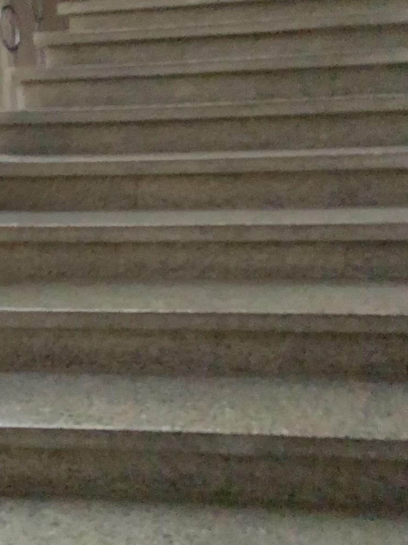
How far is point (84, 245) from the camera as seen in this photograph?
6.51 feet

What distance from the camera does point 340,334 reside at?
1639 millimetres

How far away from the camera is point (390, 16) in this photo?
303cm

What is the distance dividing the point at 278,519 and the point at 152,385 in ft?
1.36

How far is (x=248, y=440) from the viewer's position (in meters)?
1.40

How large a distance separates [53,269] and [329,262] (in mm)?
752

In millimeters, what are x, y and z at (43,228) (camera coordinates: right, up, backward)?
(-456, 124, -1997)

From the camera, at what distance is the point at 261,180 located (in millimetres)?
2244

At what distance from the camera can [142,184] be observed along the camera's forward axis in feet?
7.44

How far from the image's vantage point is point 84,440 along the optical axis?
1.42m

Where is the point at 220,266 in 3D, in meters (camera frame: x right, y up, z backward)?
(0.04, 0.02, -1.94)

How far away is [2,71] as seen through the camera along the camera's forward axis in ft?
8.90

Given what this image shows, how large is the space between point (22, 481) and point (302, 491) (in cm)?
57

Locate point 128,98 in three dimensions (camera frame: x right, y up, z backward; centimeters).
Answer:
(-28, 65, -265)

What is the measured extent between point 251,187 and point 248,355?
732 mm

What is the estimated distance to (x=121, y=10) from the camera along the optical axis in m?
3.38

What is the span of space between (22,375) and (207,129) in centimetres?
117
